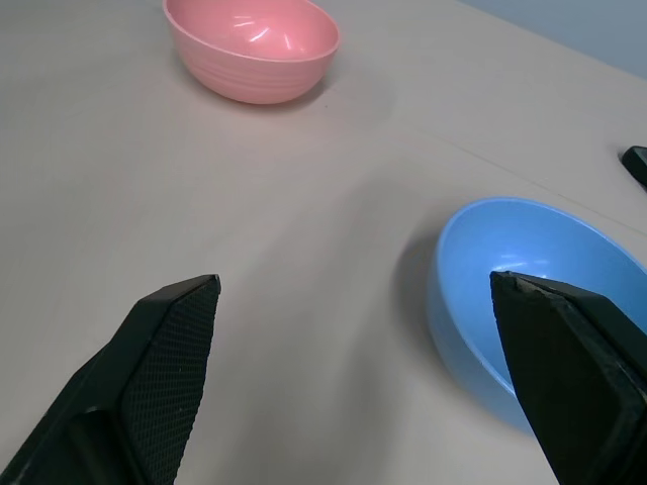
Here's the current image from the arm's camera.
please estimate depth for the surface at (444,287)
I need it in inches. -> 7.3 in
Tell me the distance between the camera and the surface at (203,316). I need it in inches. -> 3.6 in
How far does the pink bowl @ (253,46) lie from the point of view of this shot (inches)? -> 13.8 in
Can you tell how far the surface at (320,34) is from the camera (inches)? -> 13.3 in
How far is the surface at (306,456) from me, looking through this camera (inches)? -> 6.6 in
Report the depth value at the surface at (320,268). I need it in inches. -> 9.2 in
how much further back is the surface at (279,86) compared to the surface at (312,253)
I need it in inches. -> 2.2 in
need distance the surface at (203,316) to the pink bowl @ (253,46)
I need it in inches. -> 12.8 in
